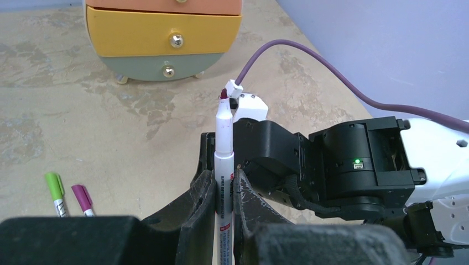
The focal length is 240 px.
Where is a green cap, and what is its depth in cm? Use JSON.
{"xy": [52, 176], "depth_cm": 33.8}
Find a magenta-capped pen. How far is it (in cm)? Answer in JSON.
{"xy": [78, 189], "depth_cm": 34.3}
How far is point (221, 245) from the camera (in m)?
0.135
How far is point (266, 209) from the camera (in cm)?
8.6
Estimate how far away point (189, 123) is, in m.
0.465
